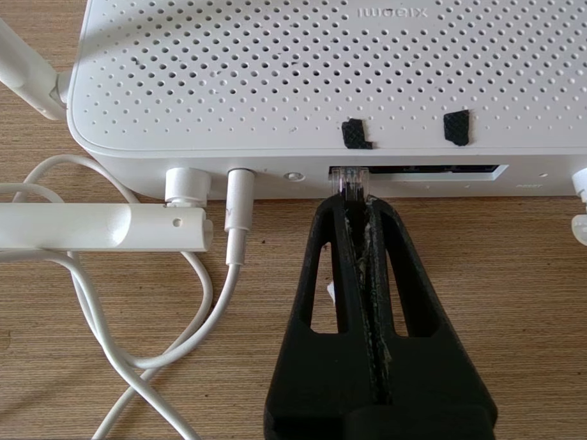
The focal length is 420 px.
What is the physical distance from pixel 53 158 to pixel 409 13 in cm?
13.5

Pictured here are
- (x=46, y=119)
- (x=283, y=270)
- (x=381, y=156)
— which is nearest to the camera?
(x=381, y=156)

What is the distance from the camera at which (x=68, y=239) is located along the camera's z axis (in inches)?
4.92

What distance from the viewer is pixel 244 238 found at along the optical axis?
0.415 ft

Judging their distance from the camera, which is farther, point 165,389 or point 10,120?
point 10,120

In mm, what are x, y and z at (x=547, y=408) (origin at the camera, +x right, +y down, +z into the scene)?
(81, 60, 126)

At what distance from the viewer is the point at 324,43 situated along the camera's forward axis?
0.132m

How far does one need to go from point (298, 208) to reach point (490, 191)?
0.224 feet

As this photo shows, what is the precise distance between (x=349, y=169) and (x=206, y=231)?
0.156ft

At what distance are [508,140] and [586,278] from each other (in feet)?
0.206

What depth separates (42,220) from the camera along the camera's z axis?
12.5cm

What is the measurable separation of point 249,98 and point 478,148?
0.070m

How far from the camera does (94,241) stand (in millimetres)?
125

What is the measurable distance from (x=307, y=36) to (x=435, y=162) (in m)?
0.057

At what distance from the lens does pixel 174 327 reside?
0.140 meters

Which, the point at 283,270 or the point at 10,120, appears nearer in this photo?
the point at 283,270

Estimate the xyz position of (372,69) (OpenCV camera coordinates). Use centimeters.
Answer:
(2.4, -4.6, 12.7)

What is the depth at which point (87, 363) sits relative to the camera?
0.449 ft

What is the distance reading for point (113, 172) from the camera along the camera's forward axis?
0.137m

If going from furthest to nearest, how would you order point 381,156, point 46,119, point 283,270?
point 46,119
point 283,270
point 381,156

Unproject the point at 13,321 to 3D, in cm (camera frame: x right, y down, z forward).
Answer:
(-9.3, 3.4, 14.3)

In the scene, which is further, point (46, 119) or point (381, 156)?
point (46, 119)

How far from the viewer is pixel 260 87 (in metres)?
0.128
